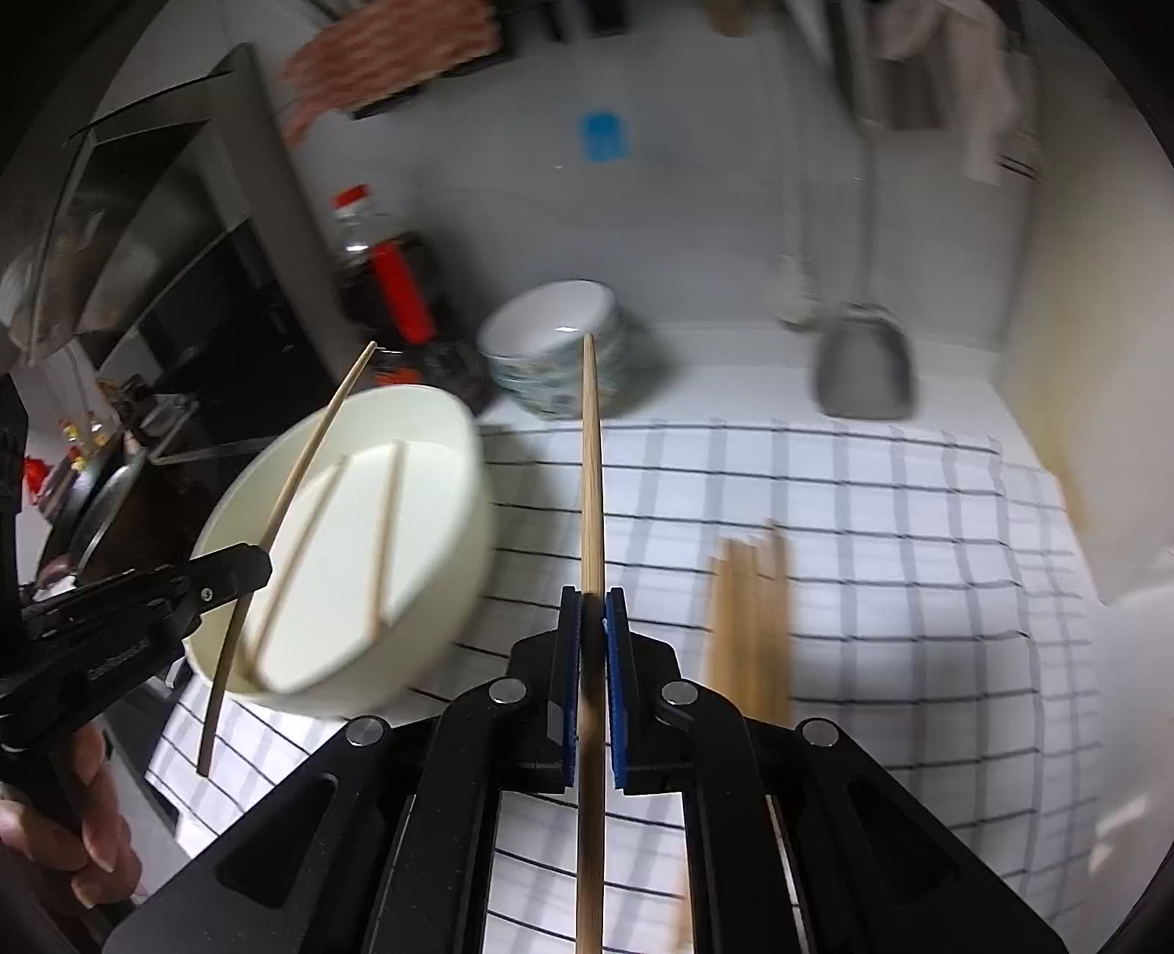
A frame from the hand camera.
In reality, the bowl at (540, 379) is 11.2 centimeters wide.
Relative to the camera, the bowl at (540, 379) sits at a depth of 34.0 centimeters.
